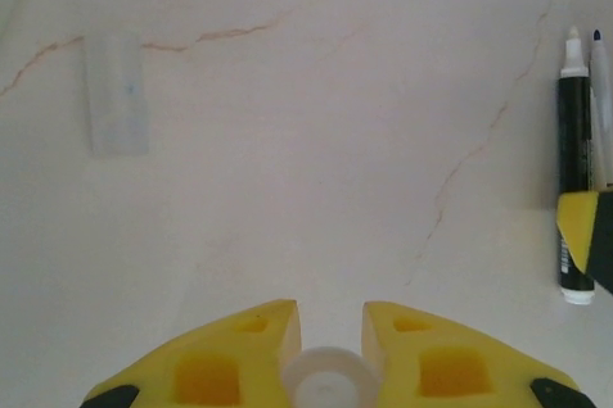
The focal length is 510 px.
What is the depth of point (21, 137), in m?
0.139
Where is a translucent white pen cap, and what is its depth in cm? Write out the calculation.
Position in the image: (329, 394)
Edge pixels: (291, 397), (375, 397)
Size in the image = 375 - 291 = 84 px
Physical size ≈ 1.0 cm
Distance from the camera = focal length · physical size / size in the image = 510 · 1.0 / 84 = 6.1 cm
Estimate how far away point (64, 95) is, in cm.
14.5
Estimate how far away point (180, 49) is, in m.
0.162
